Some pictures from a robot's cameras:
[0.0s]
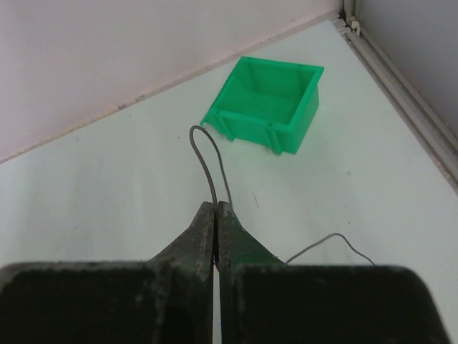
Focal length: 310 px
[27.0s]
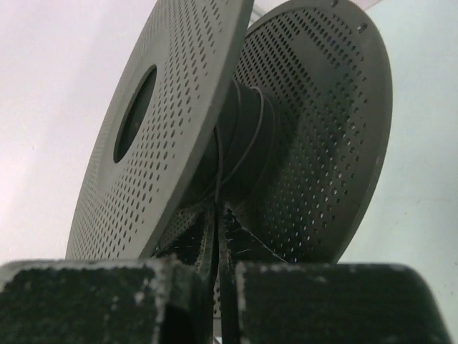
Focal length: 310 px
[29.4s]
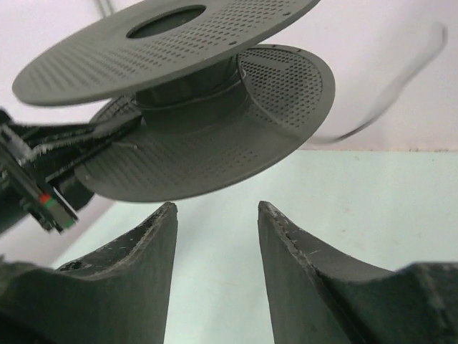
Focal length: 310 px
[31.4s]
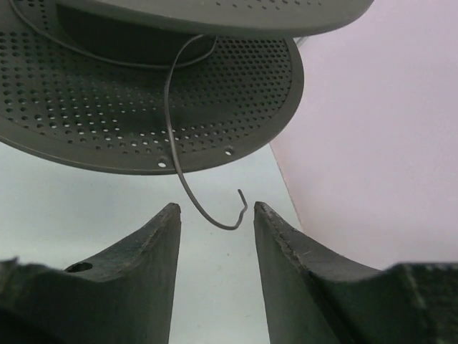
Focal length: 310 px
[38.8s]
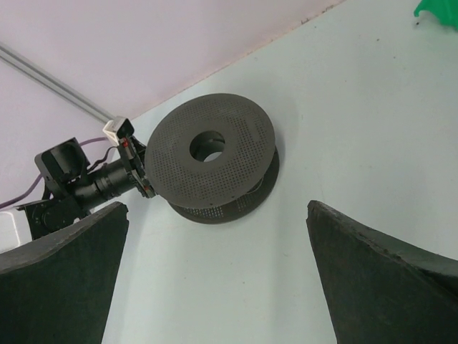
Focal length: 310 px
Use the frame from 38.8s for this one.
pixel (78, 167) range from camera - 476mm
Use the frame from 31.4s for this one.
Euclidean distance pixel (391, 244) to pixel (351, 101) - 331mm
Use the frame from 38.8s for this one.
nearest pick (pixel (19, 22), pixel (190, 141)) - pixel (190, 141)
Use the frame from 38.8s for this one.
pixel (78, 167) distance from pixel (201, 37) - 408mm
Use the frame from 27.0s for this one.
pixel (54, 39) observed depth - 574mm
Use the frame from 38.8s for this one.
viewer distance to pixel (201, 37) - 693mm
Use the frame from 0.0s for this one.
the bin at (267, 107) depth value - 543mm
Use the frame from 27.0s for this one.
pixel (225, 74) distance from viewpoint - 93mm
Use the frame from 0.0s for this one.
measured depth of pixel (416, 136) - 447mm
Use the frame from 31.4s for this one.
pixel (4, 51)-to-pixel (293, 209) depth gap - 642mm
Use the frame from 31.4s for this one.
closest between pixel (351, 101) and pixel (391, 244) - pixel (391, 244)
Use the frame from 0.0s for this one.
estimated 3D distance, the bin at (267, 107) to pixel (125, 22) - 300mm
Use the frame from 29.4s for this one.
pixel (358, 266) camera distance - 76mm
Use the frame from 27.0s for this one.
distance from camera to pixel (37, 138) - 555mm
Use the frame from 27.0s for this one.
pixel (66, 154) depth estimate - 576mm
